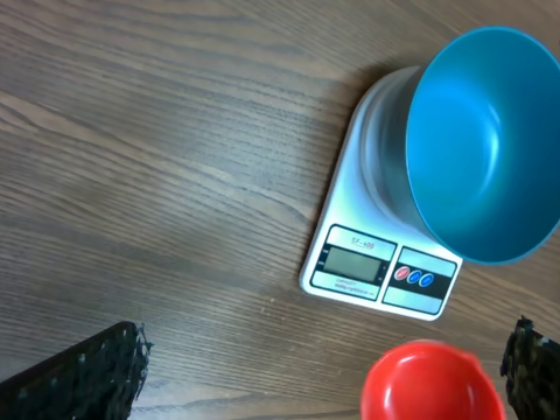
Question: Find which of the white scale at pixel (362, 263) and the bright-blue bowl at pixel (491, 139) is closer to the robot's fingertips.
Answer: The white scale is the closer one.

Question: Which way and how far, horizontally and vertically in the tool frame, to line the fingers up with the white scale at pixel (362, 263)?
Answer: Move 1.1 inches right and 4.4 inches down.

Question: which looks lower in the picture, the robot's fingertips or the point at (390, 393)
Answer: In the picture, the point at (390, 393) appears lower than the robot's fingertips.

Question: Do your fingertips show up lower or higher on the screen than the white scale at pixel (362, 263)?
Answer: In the picture, the fingertips appear lower than the white scale at pixel (362, 263).

